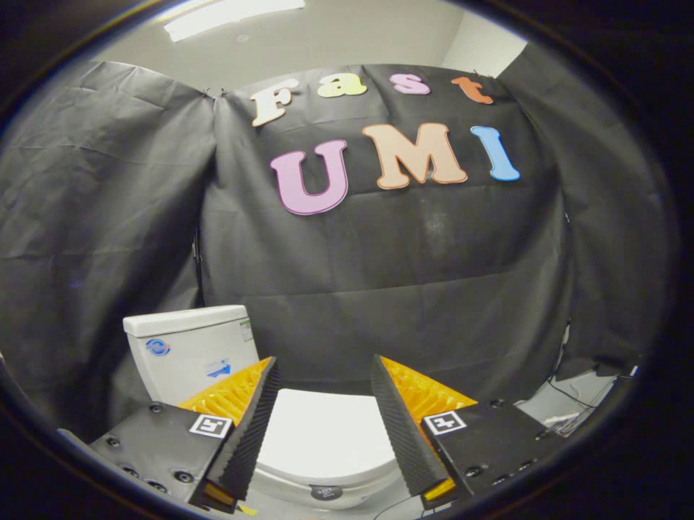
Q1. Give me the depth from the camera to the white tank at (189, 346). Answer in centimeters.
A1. Around 43.4 cm.

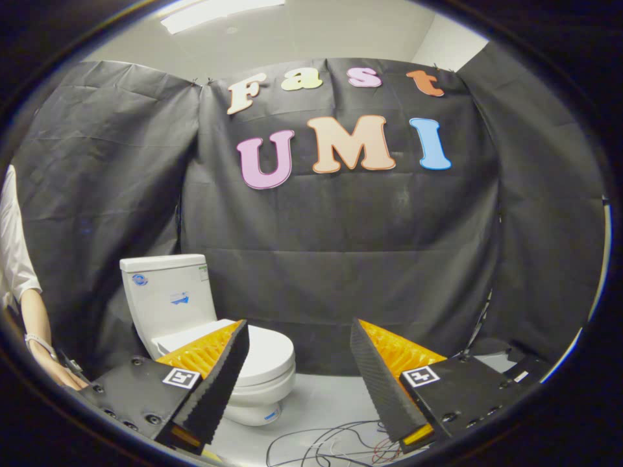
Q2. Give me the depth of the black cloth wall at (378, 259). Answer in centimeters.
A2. Around 86.6 cm.

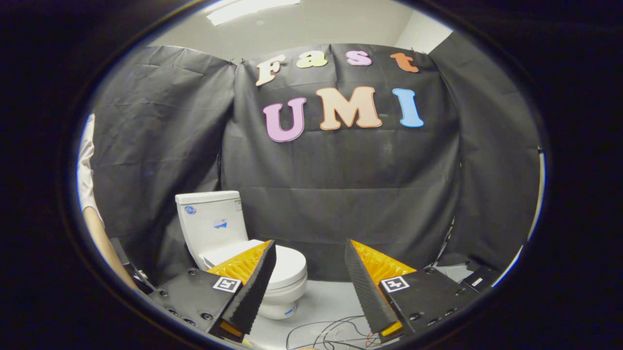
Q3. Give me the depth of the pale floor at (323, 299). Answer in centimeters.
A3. Around 71.3 cm.

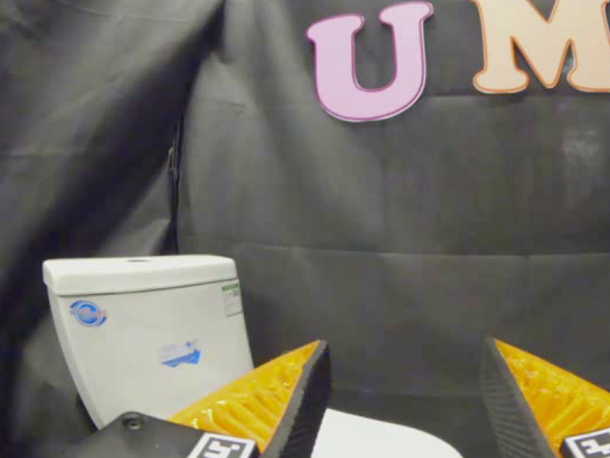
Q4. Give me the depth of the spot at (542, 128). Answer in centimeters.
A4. Around 63.2 cm.

